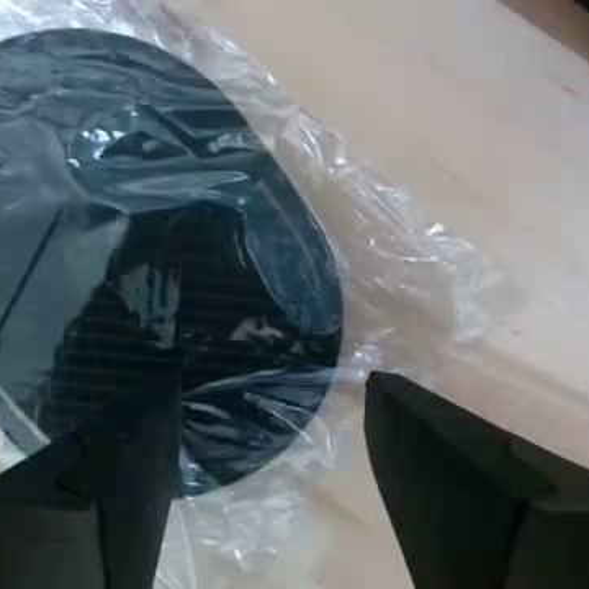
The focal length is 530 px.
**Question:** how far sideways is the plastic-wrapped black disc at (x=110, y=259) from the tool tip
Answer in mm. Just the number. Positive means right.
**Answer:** -30

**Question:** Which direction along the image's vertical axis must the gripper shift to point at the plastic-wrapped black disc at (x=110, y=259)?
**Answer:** up

